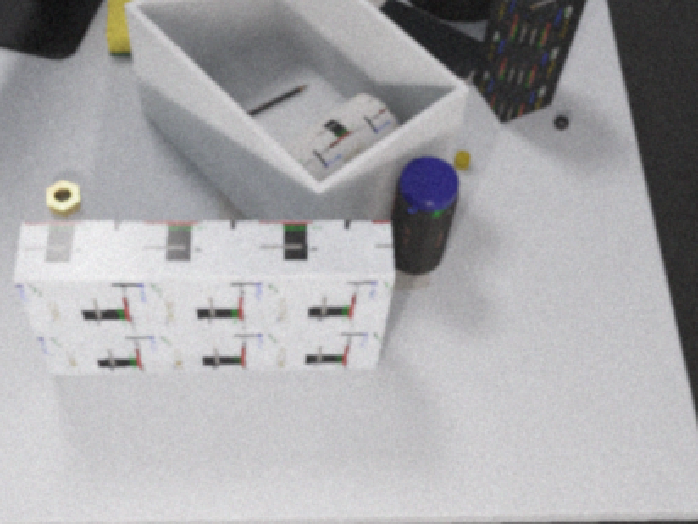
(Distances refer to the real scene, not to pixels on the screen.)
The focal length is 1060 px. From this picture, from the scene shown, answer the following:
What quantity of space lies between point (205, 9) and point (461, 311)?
43.3 cm

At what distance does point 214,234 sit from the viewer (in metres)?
0.92

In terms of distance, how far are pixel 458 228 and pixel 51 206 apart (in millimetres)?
438

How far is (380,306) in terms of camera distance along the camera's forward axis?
96.1 centimetres

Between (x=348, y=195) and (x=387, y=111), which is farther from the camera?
(x=387, y=111)

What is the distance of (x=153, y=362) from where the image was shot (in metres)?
1.04

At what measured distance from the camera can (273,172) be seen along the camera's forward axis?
1.03 m

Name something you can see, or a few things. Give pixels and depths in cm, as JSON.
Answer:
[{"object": "nut", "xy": [63, 192], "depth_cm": 115.4}, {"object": "jar", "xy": [422, 214], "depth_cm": 102.9}, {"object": "box", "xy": [529, 36], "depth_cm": 111.9}]

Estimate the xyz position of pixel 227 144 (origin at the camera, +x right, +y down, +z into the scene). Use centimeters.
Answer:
(-12.3, -11.9, 108.0)

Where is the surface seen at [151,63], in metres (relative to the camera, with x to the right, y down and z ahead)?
(-0.207, -0.208, 1.114)

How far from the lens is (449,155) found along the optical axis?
114.3 centimetres

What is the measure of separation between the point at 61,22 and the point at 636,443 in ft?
2.67

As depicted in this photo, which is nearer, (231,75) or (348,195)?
(348,195)

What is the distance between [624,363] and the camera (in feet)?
3.60

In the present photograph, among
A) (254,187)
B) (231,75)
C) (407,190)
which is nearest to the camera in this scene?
(407,190)

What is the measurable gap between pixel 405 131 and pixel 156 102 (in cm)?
31.1

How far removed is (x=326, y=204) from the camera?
1.00 meters

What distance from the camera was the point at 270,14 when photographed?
125.5cm
